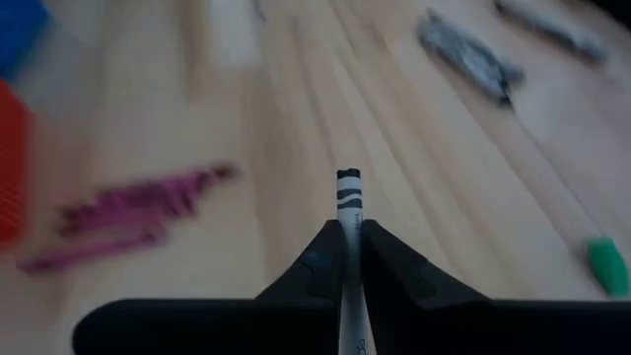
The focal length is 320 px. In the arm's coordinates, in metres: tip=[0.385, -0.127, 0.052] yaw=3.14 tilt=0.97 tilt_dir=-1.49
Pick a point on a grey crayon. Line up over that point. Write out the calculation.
Grey crayon: at (535, 23)
Where the gripper would land: (350, 233)
Gap right in the image ≈ 0.141 m
Gap up in the image ≈ 0.175 m
Image right, in the arm's axes = (cos(yaw), sin(yaw)) = (cos(3.14), sin(3.14)) = (-1.000, 0.002)
Image up, in the arm's axes = (-sin(yaw), cos(yaw)) = (-0.002, -1.000)
Move = gap right × image right + gap up × image up = 0.141 × (-1.000, 0.002) + 0.175 × (-0.002, -1.000) = (-0.141, -0.175) m
Goal = tip + move = (0.385, -0.127) + (-0.141, -0.175) = (0.244, -0.302) m
Distance to move = √((-0.141)² + (-0.175)²) = 0.225 m
Already lined up (within 0.02 m)? 0.225 ≥ 0.02, so no
